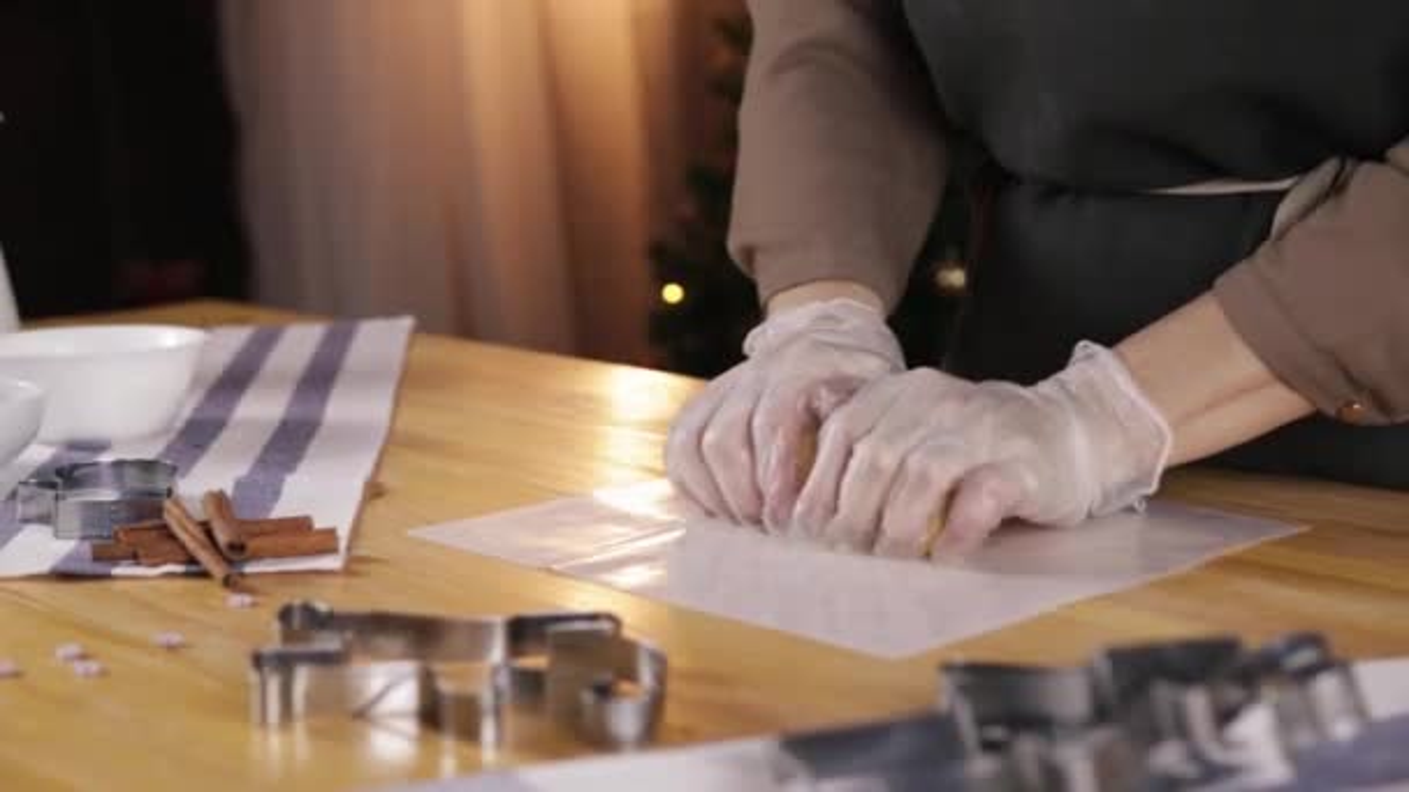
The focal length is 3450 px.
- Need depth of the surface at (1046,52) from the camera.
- 1.43 m
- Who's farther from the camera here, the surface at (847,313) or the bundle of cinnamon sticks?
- the surface at (847,313)
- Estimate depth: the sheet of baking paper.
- 1.20 m
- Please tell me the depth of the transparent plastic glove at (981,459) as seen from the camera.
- 1.24 m
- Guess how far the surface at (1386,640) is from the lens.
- 1.12 m
